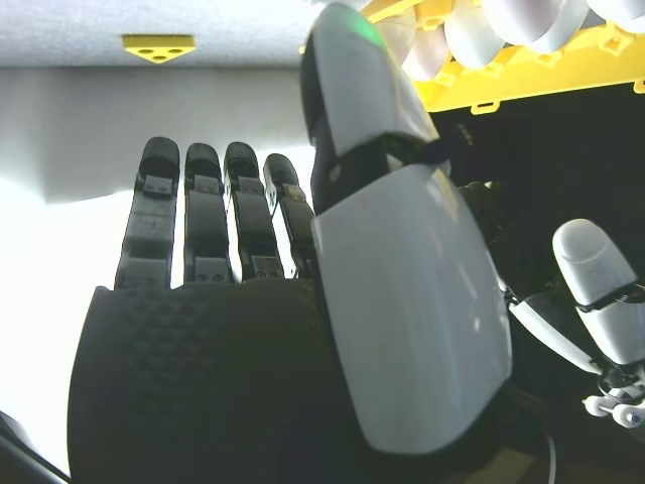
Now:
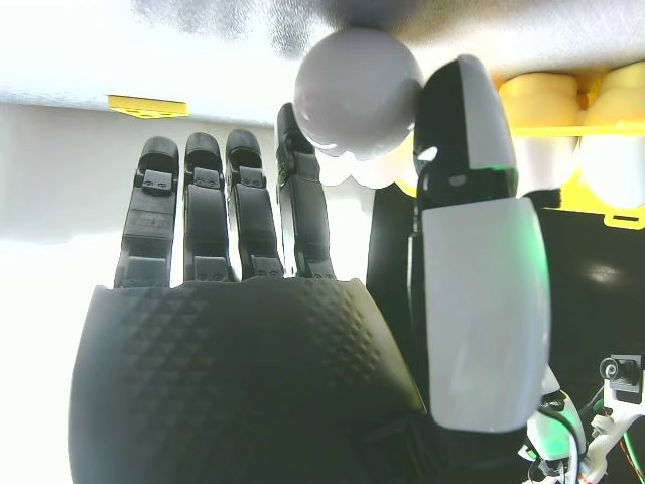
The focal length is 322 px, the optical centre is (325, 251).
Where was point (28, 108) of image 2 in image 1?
[57, 69]
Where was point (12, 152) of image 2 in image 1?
[49, 112]
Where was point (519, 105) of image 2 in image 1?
out of view
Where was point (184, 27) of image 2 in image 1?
out of view
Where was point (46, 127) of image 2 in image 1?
[75, 86]
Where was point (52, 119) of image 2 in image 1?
[79, 78]
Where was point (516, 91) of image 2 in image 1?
out of view
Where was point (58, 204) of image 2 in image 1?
[95, 158]
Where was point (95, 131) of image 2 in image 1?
[118, 86]
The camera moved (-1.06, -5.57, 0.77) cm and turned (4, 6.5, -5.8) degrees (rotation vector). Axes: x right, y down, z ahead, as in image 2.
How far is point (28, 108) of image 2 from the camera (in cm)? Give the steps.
Same point in image 1: (57, 69)
Lens distortion: too large to triangulate
Depth ≈ 26.6 cm
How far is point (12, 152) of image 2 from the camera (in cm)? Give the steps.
Same point in image 1: (49, 112)
Lens distortion: too large to triangulate
Depth ≈ 26.5 cm
